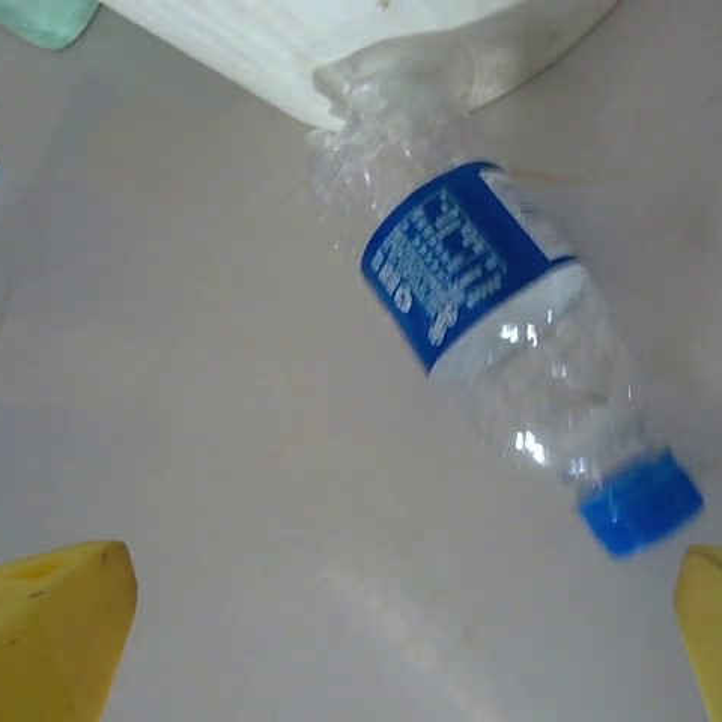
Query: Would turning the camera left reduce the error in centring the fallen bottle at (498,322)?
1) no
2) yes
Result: 1)
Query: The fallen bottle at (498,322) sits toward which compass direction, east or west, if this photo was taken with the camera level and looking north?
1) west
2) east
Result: 2)
